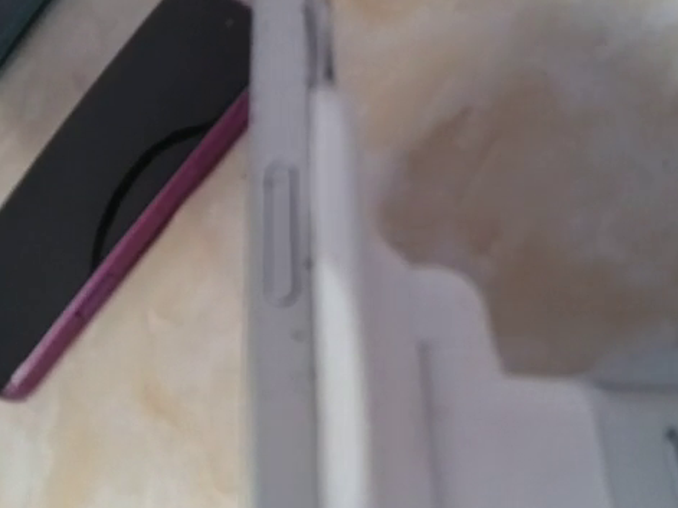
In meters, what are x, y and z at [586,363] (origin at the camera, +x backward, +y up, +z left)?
(-0.140, -0.022, -0.049)

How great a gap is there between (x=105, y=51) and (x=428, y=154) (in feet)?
0.506

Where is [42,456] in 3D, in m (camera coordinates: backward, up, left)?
(-0.205, -0.061, 0.088)

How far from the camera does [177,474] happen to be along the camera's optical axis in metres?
0.179

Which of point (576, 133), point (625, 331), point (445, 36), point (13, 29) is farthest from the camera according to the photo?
point (13, 29)

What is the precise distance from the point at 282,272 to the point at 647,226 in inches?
3.83

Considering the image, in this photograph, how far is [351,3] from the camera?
0.210 m

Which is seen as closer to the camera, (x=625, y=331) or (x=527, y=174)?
(x=625, y=331)

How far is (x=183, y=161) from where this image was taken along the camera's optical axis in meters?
0.207

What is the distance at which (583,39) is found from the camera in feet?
0.546

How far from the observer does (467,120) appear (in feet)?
0.574

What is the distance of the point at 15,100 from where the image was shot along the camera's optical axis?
0.293 metres

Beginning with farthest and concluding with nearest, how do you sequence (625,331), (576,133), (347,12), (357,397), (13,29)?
1. (13,29)
2. (347,12)
3. (576,133)
4. (625,331)
5. (357,397)

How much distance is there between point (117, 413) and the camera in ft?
0.645

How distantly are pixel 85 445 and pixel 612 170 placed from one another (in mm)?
156

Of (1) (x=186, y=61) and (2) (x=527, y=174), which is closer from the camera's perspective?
(2) (x=527, y=174)

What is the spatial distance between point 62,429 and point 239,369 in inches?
2.57

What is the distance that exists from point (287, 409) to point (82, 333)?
0.544 feet

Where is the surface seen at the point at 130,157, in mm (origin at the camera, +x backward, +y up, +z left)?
(-220, 30, 64)

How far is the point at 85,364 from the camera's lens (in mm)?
210

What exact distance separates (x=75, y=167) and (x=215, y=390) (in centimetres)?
9.9

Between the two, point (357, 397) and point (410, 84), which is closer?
point (357, 397)

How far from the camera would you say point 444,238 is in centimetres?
16.6
